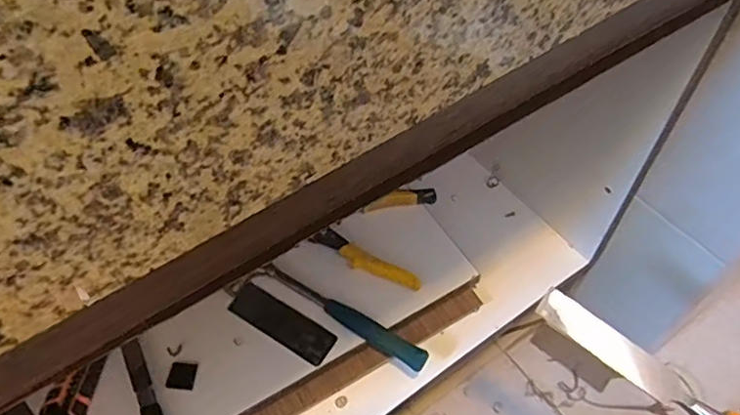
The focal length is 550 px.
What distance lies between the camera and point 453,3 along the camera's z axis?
18.3cm

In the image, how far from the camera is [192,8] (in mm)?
129

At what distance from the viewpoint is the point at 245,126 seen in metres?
0.166

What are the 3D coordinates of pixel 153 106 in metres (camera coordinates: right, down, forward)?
(-0.057, -0.026, 0.142)

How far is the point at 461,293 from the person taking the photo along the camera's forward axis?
70.6 cm

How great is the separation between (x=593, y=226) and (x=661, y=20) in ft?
1.198

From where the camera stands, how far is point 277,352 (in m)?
0.645

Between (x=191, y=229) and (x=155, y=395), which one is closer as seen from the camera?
(x=191, y=229)

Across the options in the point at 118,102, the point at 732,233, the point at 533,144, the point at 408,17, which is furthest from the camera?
the point at 533,144

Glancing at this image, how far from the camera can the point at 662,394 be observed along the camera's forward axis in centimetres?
40.9

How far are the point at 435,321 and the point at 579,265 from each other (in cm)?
21.1

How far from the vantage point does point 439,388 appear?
2.648 feet

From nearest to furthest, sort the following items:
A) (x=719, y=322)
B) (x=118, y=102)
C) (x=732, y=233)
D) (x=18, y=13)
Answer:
(x=18, y=13)
(x=118, y=102)
(x=732, y=233)
(x=719, y=322)

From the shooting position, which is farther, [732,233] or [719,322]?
[719,322]

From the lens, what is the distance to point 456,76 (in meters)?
0.213

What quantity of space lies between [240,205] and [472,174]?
0.664 metres

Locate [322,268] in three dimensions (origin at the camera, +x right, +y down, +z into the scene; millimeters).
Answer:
(-59, 74, 683)

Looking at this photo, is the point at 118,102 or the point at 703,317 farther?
the point at 703,317

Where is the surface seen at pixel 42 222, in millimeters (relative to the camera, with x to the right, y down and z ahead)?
(-88, 4, 146)

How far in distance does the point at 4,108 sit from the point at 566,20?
0.682ft

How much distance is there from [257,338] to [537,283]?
0.361 meters

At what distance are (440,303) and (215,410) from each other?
289mm

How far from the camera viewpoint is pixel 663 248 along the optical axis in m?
0.646
